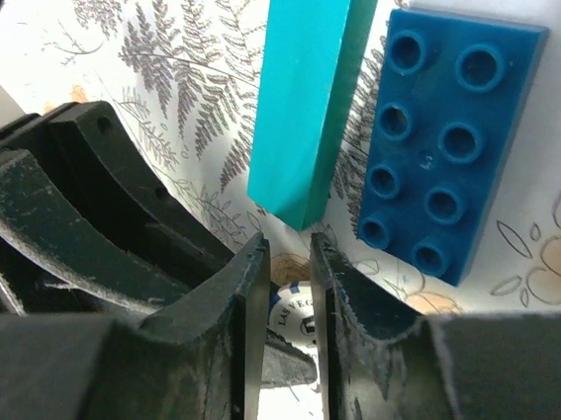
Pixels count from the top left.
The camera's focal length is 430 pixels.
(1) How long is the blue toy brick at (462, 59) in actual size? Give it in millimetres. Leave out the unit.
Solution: 62
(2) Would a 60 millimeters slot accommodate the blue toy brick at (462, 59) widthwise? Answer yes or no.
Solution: yes
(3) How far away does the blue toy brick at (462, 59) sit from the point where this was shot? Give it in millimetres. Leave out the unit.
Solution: 86
